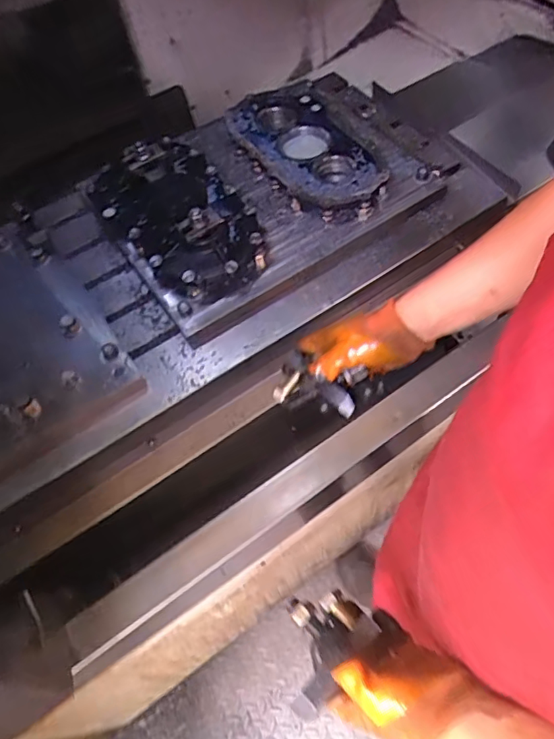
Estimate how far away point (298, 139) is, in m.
1.058
